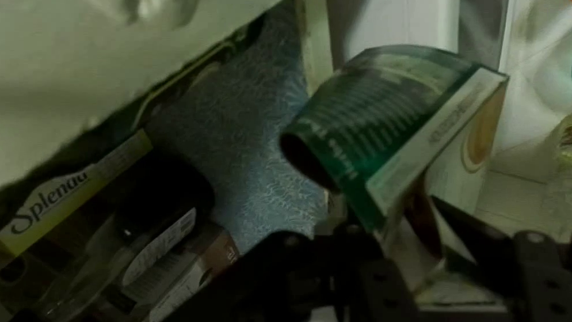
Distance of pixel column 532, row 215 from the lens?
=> Approx. 57.3 centimeters.
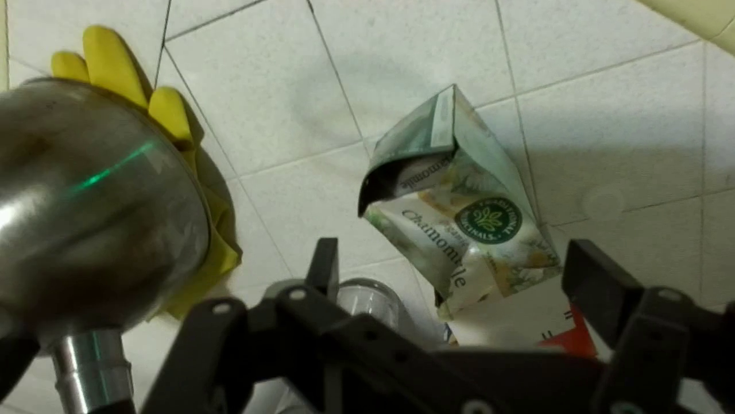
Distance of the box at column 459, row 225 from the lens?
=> Approx. 20.7 centimeters.
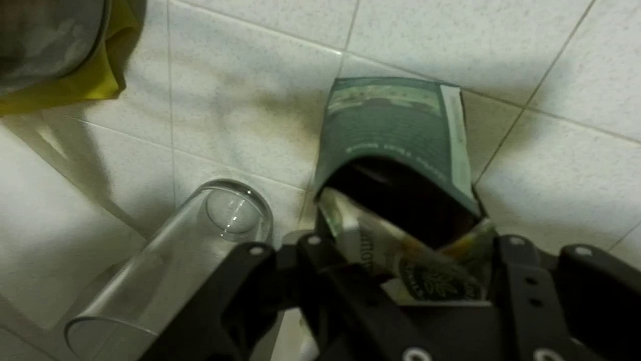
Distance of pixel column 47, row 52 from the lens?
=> Approx. 18.4 centimeters.
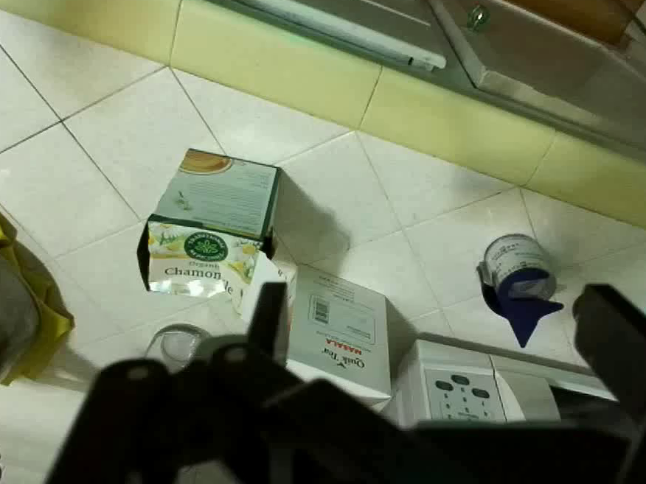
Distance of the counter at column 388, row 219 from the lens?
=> Approx. 49.2 centimeters.
